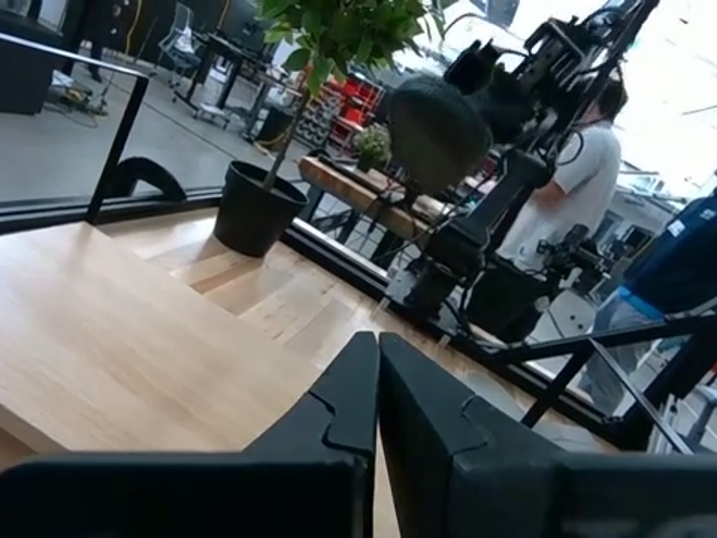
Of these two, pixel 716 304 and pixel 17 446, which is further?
pixel 716 304

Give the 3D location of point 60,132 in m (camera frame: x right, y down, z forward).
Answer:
(-2.116, -0.970, 3.339)

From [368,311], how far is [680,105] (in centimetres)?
433.7

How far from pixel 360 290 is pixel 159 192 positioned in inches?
13.47

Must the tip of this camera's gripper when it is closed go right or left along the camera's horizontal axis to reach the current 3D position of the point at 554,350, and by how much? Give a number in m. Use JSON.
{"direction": "right", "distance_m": 0.285}

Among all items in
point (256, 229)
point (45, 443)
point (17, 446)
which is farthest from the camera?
point (256, 229)

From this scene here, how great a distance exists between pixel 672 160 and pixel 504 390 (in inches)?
164.31

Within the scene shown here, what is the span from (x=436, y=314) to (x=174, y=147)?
3.392 meters

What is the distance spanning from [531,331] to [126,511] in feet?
2.553

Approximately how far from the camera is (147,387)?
11.31 inches

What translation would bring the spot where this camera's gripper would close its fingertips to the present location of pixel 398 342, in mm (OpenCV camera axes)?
(2, -5, -11)

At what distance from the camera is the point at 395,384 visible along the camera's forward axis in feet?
0.273

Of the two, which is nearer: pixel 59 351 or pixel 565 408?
pixel 59 351

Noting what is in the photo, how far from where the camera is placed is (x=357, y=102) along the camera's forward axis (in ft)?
12.719

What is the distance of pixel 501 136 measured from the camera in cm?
57.5

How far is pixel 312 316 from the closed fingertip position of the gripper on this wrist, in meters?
0.511

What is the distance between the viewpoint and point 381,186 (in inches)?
79.17

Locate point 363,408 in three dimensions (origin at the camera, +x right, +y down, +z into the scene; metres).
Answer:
(0.001, 0.020, 0.069)

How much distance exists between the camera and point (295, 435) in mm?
61

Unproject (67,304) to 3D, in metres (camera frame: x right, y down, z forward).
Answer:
(-0.196, 0.024, 0.317)

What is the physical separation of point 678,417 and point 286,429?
80.5cm

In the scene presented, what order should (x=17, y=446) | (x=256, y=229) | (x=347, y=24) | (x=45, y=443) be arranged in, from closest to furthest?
(x=45, y=443) < (x=17, y=446) < (x=347, y=24) < (x=256, y=229)

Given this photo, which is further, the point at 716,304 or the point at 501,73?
the point at 716,304

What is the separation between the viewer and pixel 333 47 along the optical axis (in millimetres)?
562

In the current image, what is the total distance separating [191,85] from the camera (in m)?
4.451

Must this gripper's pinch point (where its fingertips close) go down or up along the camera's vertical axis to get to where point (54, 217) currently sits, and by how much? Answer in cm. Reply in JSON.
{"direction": "up", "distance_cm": 6.8}

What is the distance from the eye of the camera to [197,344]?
0.353 m
